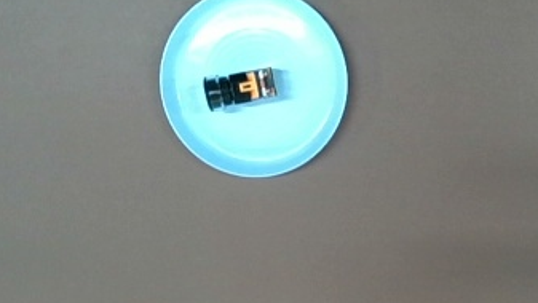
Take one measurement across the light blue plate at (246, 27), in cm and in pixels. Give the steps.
Actual span ~ 18.4 cm
Edges: (160, 81), (347, 81)
Span in the image = 347 - 160 = 187 px
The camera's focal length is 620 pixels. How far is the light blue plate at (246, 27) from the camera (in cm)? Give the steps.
Depth = focal length * actual span / span in the image = 620 * 18.4 / 187 = 61.0 cm
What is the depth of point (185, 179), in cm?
64.4
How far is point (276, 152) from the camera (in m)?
0.63
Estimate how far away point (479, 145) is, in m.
0.62
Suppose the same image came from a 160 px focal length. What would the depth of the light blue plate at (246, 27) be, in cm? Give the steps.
Depth = focal length * actual span / span in the image = 160 * 18.4 / 187 = 15.7 cm
